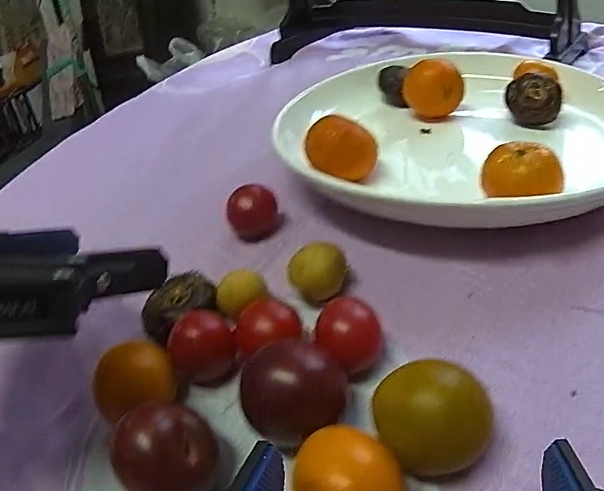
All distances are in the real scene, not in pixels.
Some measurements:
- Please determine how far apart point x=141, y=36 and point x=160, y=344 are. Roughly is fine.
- Close to 1617mm.
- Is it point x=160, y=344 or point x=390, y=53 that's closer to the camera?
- Point x=160, y=344, it seems.
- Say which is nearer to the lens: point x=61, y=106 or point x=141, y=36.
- Point x=141, y=36, I think.
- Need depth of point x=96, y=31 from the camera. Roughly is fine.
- It's about 1718mm away.
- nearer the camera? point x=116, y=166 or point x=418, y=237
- Point x=418, y=237 is closer.
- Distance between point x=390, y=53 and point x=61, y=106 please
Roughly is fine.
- Approximately 1785mm.
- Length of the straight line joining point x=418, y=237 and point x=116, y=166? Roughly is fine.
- Close to 303mm.
